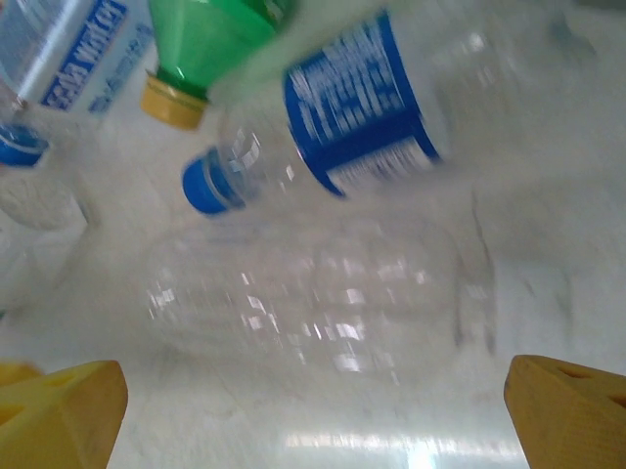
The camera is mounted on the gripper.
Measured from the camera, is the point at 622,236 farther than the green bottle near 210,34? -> no
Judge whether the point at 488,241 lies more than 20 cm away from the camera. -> no
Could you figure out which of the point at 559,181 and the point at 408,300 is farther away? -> the point at 408,300
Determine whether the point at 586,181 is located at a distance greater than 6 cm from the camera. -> yes
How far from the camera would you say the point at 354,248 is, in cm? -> 18.4 cm
